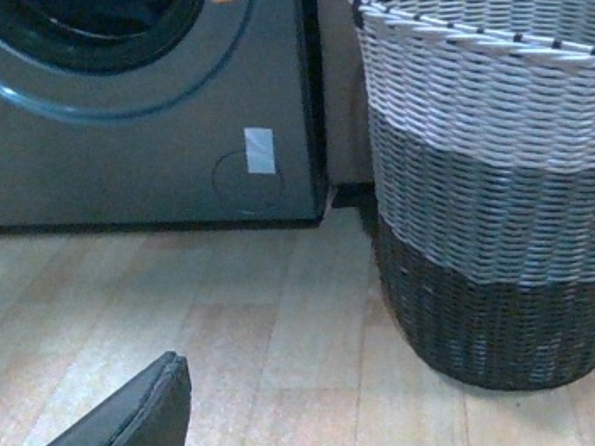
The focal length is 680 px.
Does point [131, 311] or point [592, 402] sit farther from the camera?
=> point [131, 311]
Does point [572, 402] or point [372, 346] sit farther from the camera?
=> point [372, 346]
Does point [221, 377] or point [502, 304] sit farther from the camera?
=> point [221, 377]
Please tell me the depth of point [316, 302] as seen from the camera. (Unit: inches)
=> 37.8
